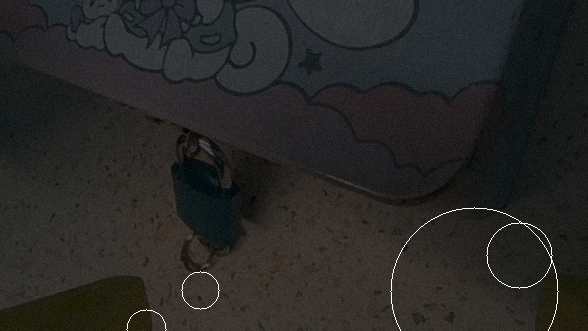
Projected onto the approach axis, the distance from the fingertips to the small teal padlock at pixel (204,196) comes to 72 millimetres.
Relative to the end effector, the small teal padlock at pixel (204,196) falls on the left.
